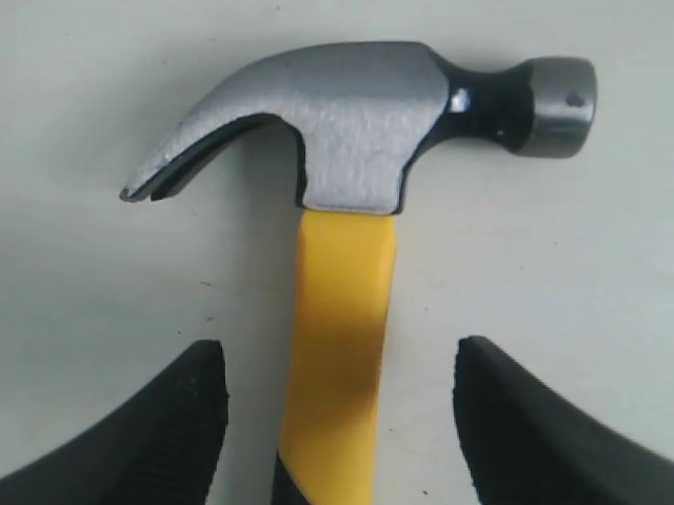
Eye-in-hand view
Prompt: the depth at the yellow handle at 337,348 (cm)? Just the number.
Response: 12.3

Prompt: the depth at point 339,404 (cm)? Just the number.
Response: 12.5

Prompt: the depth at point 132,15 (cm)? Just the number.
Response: 14.4

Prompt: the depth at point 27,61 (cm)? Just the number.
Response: 14.8

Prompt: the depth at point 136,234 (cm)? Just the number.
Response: 15.2

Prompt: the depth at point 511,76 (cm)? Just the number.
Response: 11.5

